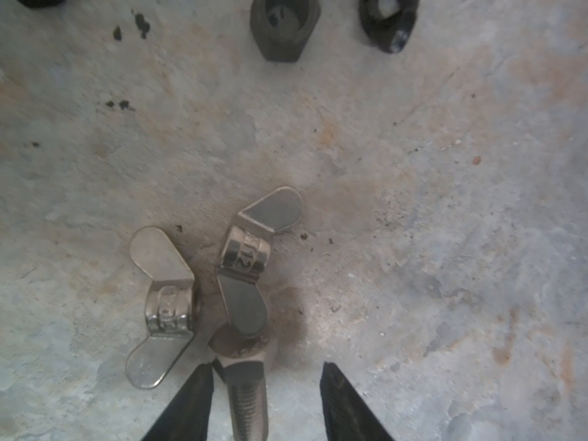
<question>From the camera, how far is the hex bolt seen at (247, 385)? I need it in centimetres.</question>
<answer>8.7 centimetres</answer>
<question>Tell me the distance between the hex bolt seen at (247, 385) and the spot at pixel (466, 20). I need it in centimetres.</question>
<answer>15.7 centimetres</answer>
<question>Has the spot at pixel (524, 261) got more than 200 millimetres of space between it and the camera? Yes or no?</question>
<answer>No</answer>
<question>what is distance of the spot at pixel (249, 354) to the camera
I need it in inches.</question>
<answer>3.5 inches</answer>
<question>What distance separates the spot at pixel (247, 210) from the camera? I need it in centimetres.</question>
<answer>9.1 centimetres</answer>
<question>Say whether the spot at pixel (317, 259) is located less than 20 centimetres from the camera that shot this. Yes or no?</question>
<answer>Yes</answer>
